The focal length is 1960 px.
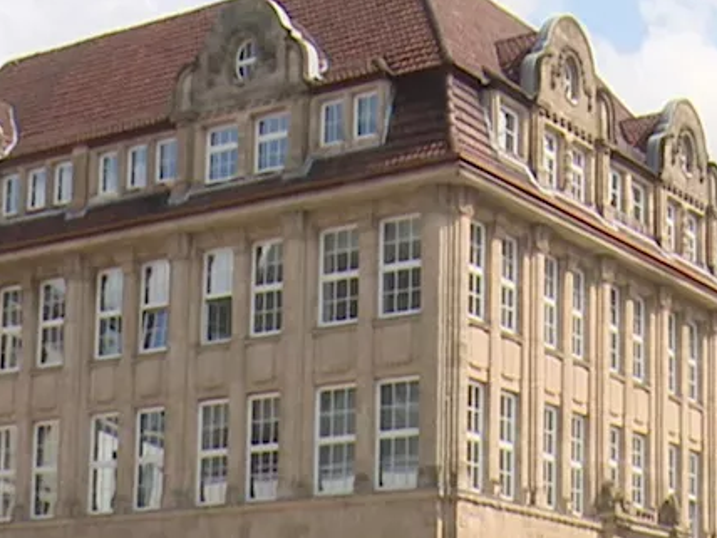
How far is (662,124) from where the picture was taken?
50.5 metres

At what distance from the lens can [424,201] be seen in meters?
40.1

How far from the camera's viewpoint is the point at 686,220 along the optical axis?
51.0 m

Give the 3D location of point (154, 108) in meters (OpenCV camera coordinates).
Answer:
(-4.87, -3.84, 46.91)

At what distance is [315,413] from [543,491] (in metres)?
5.24

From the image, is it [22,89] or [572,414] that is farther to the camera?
[22,89]

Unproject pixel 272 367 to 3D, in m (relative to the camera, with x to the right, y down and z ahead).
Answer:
(-1.85, 2.12, 41.88)

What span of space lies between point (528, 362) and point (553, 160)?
5095 mm

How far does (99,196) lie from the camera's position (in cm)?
4651

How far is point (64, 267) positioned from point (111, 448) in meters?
4.73

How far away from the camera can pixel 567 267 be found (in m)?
44.1

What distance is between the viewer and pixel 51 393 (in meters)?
45.7

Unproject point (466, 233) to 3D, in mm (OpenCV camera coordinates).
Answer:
(2194, -709, 40084)

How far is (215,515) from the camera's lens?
1636 inches

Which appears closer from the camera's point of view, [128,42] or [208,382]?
[208,382]

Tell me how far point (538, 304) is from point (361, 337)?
4285mm

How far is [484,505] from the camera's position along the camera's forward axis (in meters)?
39.4

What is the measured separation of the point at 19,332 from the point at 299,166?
907cm

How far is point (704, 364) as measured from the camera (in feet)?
166

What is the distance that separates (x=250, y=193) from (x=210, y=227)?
4.78 feet

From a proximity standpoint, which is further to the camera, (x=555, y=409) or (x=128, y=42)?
(x=128, y=42)
